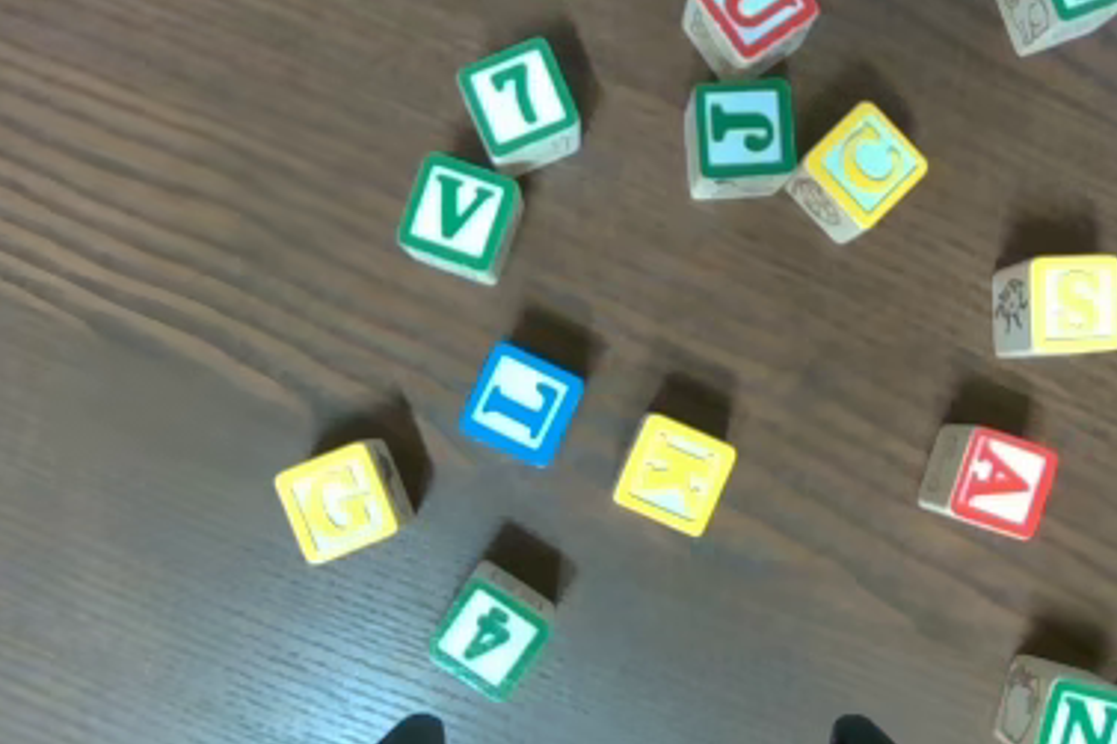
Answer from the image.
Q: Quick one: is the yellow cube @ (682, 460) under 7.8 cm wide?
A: yes
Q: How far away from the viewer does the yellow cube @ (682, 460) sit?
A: Roughly 29.9 cm from the viewpoint.
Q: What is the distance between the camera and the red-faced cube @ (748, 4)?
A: The red-faced cube @ (748, 4) sits about 29.7 cm away.
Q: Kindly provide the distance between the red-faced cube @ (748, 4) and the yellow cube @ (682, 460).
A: Approximately 14.3 cm.
